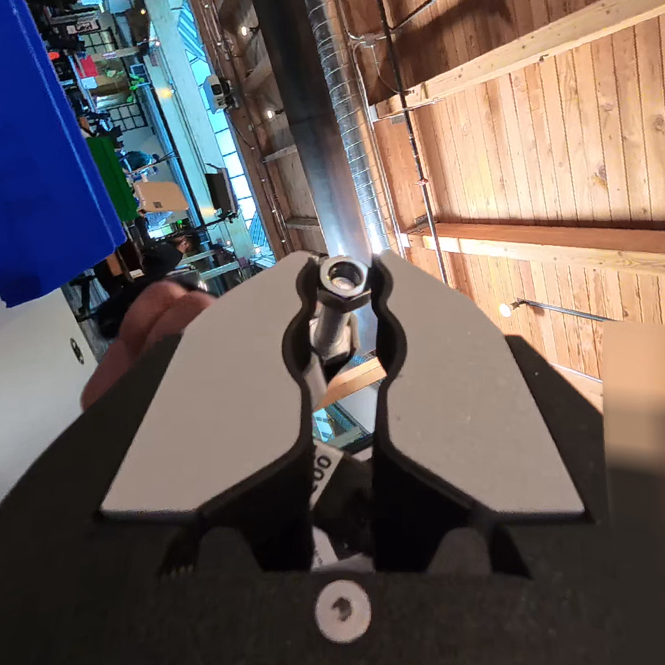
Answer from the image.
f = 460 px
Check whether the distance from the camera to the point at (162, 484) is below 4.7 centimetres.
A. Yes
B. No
B

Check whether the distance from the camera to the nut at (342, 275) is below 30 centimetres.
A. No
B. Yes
B

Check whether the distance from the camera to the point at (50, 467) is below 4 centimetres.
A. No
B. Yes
A

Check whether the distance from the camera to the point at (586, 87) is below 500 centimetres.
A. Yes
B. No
A

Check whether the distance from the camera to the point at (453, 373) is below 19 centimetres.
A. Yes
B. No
A

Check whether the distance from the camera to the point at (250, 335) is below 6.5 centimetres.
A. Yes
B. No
B

